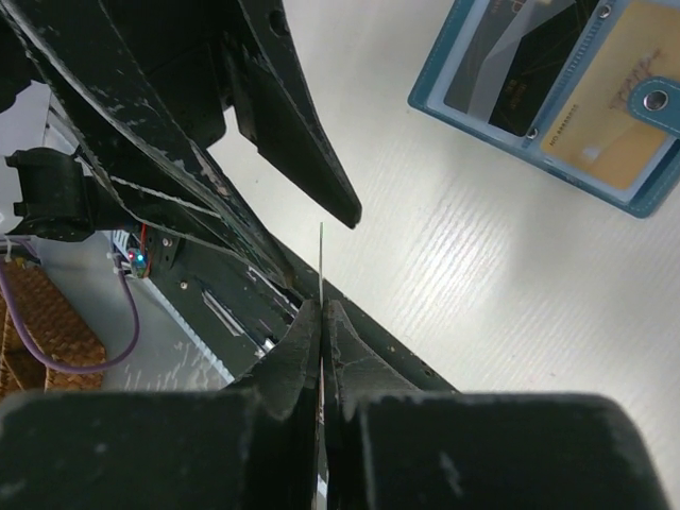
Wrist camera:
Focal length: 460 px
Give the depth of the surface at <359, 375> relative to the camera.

3.3 in

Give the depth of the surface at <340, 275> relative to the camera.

15.2 in

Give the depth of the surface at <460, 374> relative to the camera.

12.9 in

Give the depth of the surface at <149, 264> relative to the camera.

21.3 in

